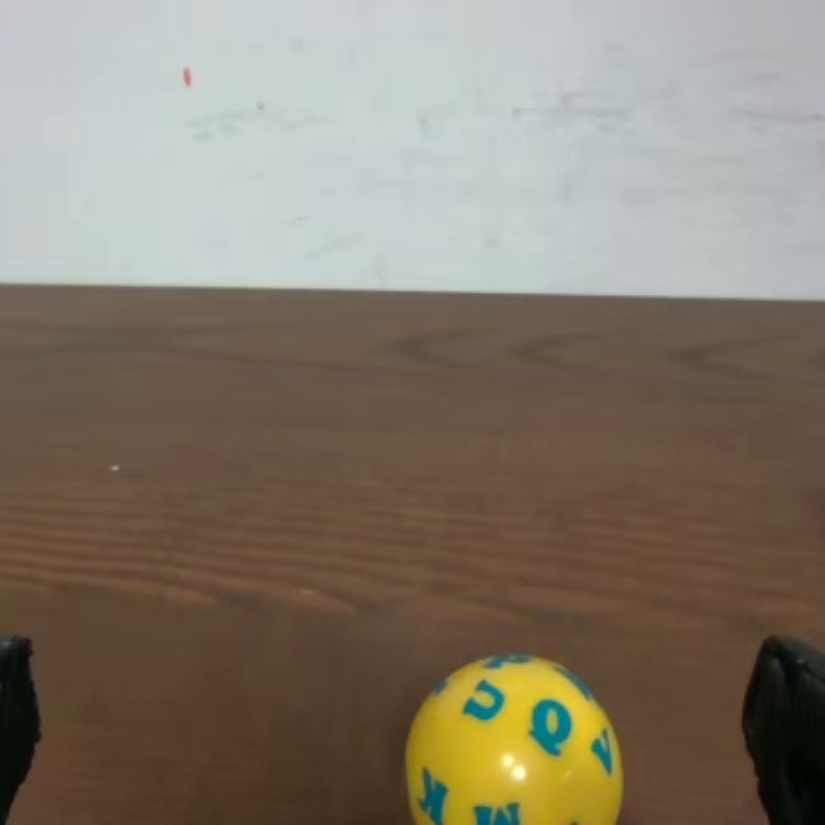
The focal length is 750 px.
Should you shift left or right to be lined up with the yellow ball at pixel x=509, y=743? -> right
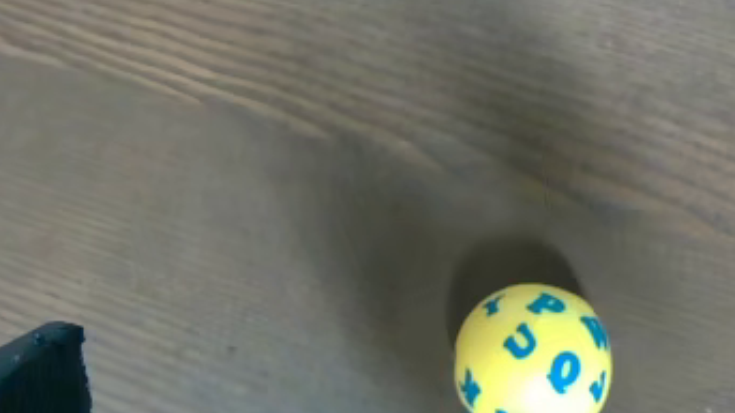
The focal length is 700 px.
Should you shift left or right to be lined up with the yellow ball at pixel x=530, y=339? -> right
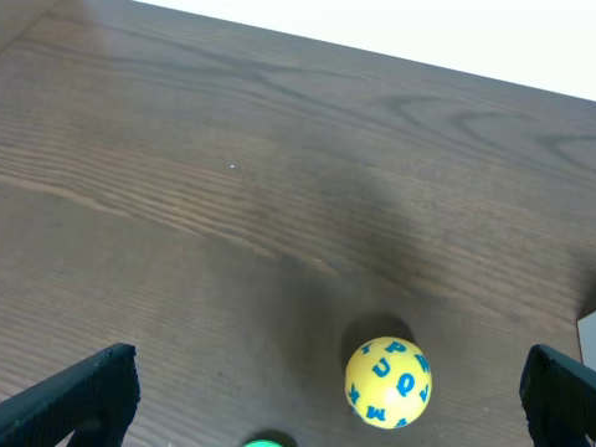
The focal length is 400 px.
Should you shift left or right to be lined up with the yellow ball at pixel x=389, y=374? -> right
